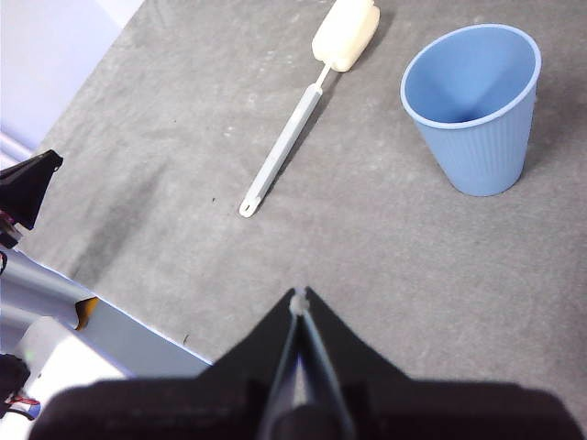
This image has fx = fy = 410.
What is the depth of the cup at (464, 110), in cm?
28.7
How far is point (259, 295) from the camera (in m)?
0.38
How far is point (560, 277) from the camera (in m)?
0.28
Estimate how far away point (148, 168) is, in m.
0.56
